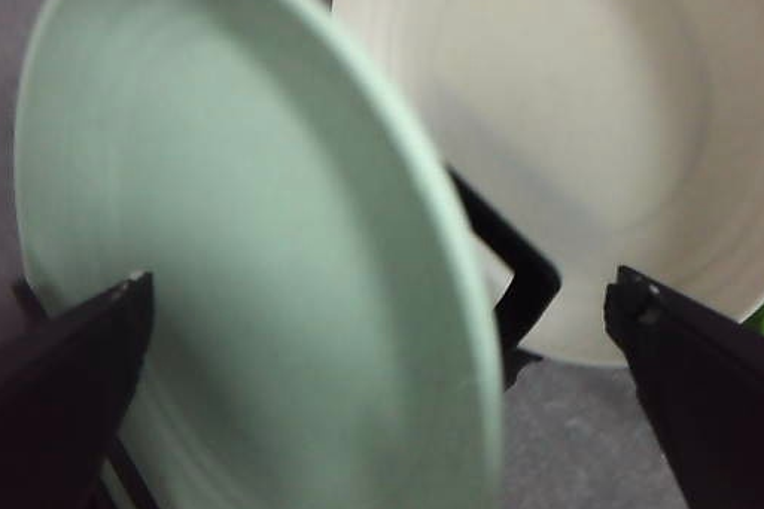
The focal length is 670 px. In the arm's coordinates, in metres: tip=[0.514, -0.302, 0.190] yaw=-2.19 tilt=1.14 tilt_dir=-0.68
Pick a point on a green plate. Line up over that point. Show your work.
Green plate: at (213, 143)
Spot straight below the gripper: (357, 432)
Gap right in the image ≈ -0.047 m
Gap up in the image ≈ 0.072 m
Image right, in the arm's axes = (cos(yaw), sin(yaw)) = (cos(-2.19), sin(-2.19)) = (-0.580, -0.814)
Image up, in the arm's axes = (-sin(yaw), cos(yaw)) = (0.814, -0.580)
Move = gap right × image right + gap up × image up = -0.047 × (-0.580, -0.814) + 0.072 × (0.814, -0.580) = (0.086, -0.004) m
New position = tip + move = (0.514, -0.302) + (0.086, -0.004) = (0.600, -0.306) m
Length of the move = √(0.086² + (-0.004)²) = 0.086 m
Lined up already (within 0.02 m)? 0.086 ≥ 0.02, so no
